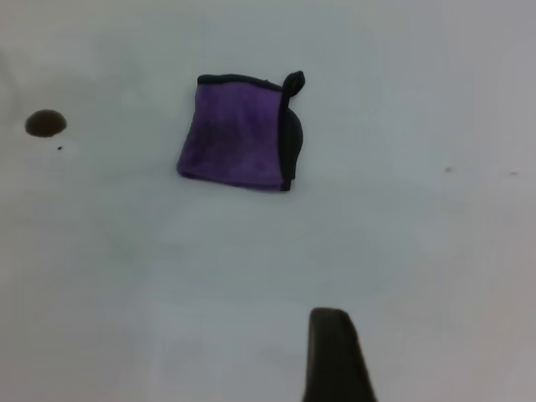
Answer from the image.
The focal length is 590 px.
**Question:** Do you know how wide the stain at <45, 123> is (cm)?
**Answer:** about 4.1 centimeters

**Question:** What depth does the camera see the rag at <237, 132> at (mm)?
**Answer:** about 580 millimeters

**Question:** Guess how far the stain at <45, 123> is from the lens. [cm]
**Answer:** about 59.6 centimeters

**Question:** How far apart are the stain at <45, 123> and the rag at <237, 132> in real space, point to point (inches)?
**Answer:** about 7.5 inches

